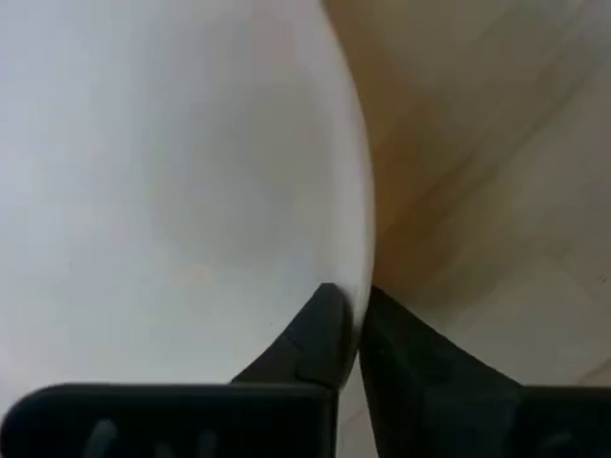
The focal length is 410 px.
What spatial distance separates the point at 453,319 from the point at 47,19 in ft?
0.43

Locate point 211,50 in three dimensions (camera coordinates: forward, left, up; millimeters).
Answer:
(98, 22, 42)

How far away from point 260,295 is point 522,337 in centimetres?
7.0

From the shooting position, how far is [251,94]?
0.10 m

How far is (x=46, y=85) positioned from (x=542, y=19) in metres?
0.12

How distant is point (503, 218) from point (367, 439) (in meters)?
0.08

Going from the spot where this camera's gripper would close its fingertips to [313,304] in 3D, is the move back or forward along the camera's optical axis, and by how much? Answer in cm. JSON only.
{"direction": "back", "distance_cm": 1.9}

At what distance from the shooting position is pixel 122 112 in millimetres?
111

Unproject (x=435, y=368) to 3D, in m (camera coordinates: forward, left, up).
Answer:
(0.063, -0.020, -0.022)

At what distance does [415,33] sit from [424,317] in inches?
2.69

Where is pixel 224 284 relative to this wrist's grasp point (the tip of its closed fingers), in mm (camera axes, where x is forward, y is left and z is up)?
(10, 36, 4)

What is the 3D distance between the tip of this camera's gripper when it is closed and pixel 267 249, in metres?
0.03

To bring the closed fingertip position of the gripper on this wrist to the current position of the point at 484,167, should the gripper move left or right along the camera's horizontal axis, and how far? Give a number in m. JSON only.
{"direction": "right", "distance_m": 0.028}

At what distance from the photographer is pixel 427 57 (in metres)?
0.09

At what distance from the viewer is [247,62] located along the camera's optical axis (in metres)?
0.10

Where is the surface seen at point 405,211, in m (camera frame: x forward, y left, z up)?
(0.100, -0.024, 0.004)

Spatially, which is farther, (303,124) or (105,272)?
(105,272)

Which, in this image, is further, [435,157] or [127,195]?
[127,195]

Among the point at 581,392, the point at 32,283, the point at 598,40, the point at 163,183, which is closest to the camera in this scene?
the point at 581,392

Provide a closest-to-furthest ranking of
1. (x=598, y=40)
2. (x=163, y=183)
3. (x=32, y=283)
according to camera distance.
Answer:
(x=598, y=40)
(x=163, y=183)
(x=32, y=283)

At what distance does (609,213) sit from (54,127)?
0.476 ft

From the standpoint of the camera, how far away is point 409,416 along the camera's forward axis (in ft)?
0.21

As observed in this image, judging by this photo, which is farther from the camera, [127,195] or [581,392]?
[127,195]

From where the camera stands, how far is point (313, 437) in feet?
0.12

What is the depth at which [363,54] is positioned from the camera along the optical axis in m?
0.09

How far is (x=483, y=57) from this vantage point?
87 millimetres

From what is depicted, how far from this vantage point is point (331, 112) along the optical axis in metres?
0.09
